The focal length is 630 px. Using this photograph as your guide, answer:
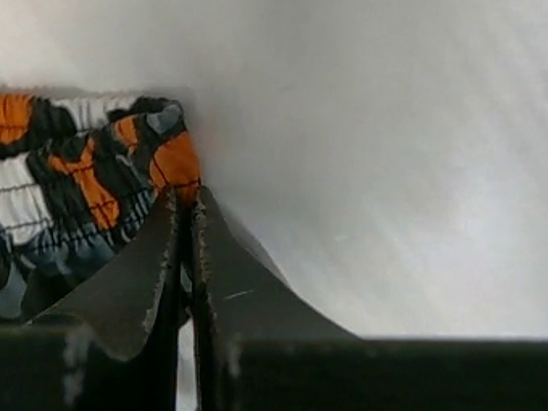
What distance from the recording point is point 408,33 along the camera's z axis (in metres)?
0.14

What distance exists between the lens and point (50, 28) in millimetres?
165

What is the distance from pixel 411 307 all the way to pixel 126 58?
0.10 metres

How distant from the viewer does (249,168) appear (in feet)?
0.56

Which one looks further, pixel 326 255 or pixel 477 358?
pixel 326 255

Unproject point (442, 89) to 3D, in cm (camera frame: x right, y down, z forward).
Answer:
(3.9, -2.8, 14.9)

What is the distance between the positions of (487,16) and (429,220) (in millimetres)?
51

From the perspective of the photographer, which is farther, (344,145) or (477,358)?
(344,145)

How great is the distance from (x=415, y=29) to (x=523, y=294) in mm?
74

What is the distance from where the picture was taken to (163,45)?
0.16 metres

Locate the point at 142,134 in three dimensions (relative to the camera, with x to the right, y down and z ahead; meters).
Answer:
(-0.037, -0.021, 0.169)

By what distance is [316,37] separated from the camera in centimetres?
15.0

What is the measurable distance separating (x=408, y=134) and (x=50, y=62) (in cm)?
10.1

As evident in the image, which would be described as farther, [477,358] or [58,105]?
[58,105]

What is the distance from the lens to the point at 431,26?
0.14m

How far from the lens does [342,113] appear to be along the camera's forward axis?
157mm

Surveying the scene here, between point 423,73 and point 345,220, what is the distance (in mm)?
44

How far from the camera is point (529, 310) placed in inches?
6.62

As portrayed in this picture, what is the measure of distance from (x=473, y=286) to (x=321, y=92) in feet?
0.21

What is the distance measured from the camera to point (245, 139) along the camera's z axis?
166mm

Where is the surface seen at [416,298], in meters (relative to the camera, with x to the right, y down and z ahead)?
(0.039, 0.025, 0.175)
